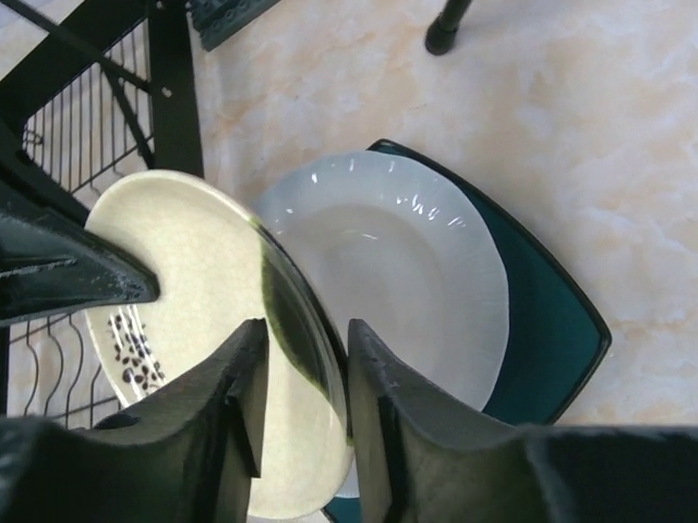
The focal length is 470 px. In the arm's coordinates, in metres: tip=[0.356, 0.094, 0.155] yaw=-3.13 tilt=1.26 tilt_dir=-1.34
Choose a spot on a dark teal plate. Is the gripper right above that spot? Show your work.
Dark teal plate: at (553, 327)
Going straight down, the gripper lands at: (305, 329)
Error right in the picture ≈ 0.059 m
Error up in the picture ≈ 0.014 m
Picture right, in the arm's axes = (cos(yaw), sin(yaw)) = (cos(-3.13), sin(-3.13)) = (-1.000, -0.012)
Picture up, in the arm's axes = (-sin(yaw), cos(yaw)) = (0.012, -1.000)
Move = error right × picture right + error up × picture up = 0.059 × (-1.000, -0.012) + 0.014 × (0.012, -1.000) = (-0.059, -0.015) m
Goal = tip + move = (0.356, 0.094) + (-0.059, -0.015) = (0.297, 0.079) m
Length of the move = √((-0.059)² + (-0.015)²) = 0.061 m
Lined up (within 0.02 m)? 0.061 ≥ 0.02, so no
